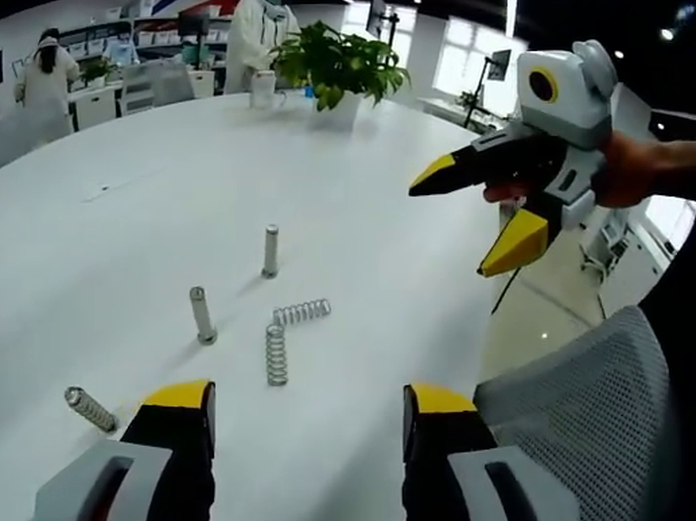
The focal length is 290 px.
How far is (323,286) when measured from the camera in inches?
11.56

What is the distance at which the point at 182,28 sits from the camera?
241.1cm

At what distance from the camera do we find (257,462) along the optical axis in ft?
0.493

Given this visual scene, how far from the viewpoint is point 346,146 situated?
2.230 ft

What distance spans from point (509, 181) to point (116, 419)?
1.210 ft

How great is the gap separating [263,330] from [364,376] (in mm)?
95

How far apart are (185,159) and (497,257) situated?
0.549 metres

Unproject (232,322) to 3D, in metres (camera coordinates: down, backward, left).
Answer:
(0.056, -0.233, 0.101)

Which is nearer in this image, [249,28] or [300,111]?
[300,111]

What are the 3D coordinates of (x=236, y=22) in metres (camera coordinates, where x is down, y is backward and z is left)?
(-1.265, -1.021, 0.542)

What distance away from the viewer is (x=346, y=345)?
245 millimetres

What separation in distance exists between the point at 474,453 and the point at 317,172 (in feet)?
1.669

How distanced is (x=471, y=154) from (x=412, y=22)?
6181 mm

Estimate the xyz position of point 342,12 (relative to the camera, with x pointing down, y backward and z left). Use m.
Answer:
(-5.163, -4.288, -0.082)

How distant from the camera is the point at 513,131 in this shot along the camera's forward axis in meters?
0.195

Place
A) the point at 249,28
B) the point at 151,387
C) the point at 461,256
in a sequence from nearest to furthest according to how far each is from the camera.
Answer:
the point at 151,387 < the point at 461,256 < the point at 249,28

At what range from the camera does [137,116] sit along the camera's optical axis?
704 mm

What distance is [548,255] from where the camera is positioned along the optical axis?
2366mm

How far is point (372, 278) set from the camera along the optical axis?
321mm

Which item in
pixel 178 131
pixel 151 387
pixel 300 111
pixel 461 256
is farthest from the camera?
pixel 300 111

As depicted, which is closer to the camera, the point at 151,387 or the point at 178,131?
the point at 151,387

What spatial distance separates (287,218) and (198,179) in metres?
0.187

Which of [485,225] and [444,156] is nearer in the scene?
[444,156]
